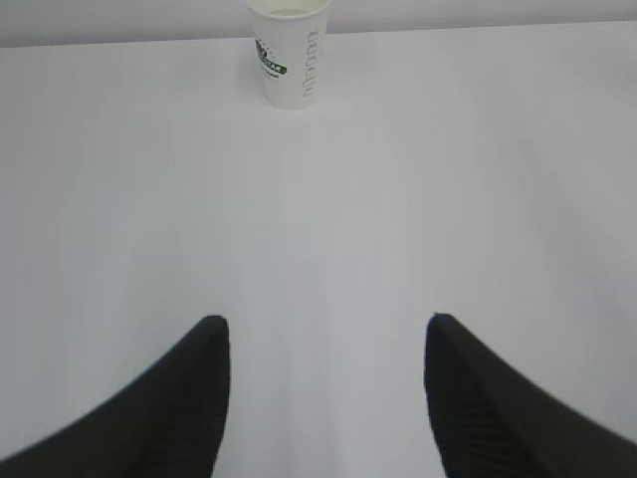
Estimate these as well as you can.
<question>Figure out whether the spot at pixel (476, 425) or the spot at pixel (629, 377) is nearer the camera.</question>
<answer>The spot at pixel (476, 425), by the look of it.</answer>
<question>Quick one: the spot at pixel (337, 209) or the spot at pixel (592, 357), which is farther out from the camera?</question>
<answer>Farther: the spot at pixel (337, 209)</answer>
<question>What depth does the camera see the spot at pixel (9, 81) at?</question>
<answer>About 22.1 inches from the camera.</answer>
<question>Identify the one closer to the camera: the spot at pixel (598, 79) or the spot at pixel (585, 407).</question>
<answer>Should be the spot at pixel (585, 407).</answer>
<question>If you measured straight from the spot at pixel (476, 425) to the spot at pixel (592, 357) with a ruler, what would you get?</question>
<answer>Estimated: 13.1 inches.</answer>
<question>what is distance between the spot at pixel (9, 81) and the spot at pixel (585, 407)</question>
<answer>Just about 25.5 inches.</answer>
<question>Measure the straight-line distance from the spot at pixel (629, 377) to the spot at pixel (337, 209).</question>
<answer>10.2 inches</answer>
